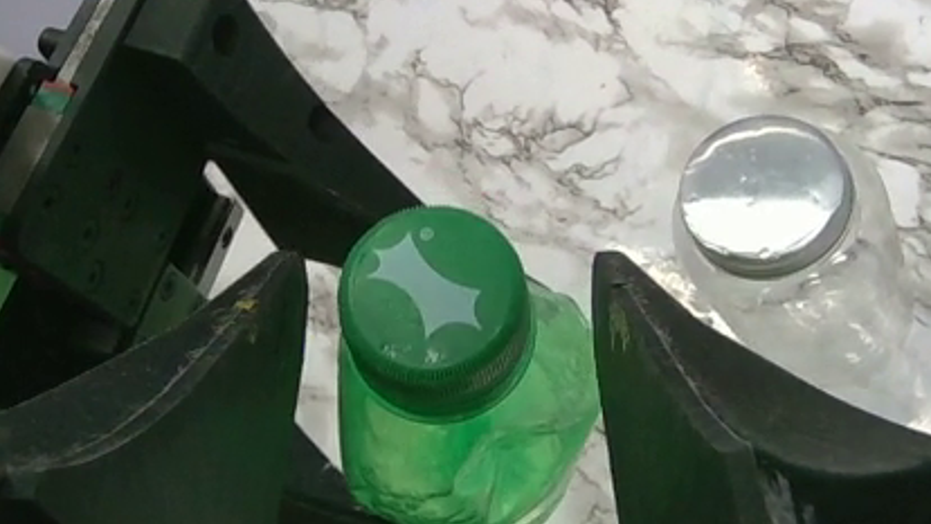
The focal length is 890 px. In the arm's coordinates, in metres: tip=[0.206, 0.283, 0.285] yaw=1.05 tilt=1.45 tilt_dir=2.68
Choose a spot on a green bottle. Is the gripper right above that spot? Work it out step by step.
Green bottle: at (468, 374)
Going straight down, the gripper lands at: (446, 276)
Error right in the picture ≈ 0.008 m
Error up in the picture ≈ -0.021 m
Picture right, in the arm's axes = (cos(yaw), sin(yaw)) = (cos(1.05), sin(1.05)) = (0.498, 0.867)
Picture up, in the arm's axes = (-sin(yaw), cos(yaw)) = (-0.867, 0.498)
Move = error right · picture right + error up · picture up = 0.008 · (0.498, 0.867) + (-0.021) · (-0.867, 0.498) = (0.022, -0.004) m
New position = tip + move = (0.206, 0.283) + (0.022, -0.004) = (0.228, 0.279) m
Distance to move = √(0.022² + (-0.004)²) = 0.022 m
Lined up (within 0.02 m)? 0.022 ≥ 0.02, so no
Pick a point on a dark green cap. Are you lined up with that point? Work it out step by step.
Dark green cap: at (435, 302)
Going straight down, the gripper lands at: (446, 276)
Error right in the picture ≈ 0.006 m
Error up in the picture ≈ -0.010 m
Picture right, in the arm's axes = (cos(yaw), sin(yaw)) = (cos(1.05), sin(1.05)) = (0.498, 0.867)
Picture up, in the arm's axes = (-sin(yaw), cos(yaw)) = (-0.867, 0.498)
Move = error right · picture right + error up · picture up = 0.006 · (0.498, 0.867) + (-0.010) · (-0.867, 0.498) = (0.012, 0.000) m
New position = tip + move = (0.206, 0.283) + (0.012, 0.000) = (0.218, 0.283) m
Distance to move = √(0.012² + 0.000²) = 0.012 m
Lined up (within 0.02 m)? 0.012 < 0.02, so yes
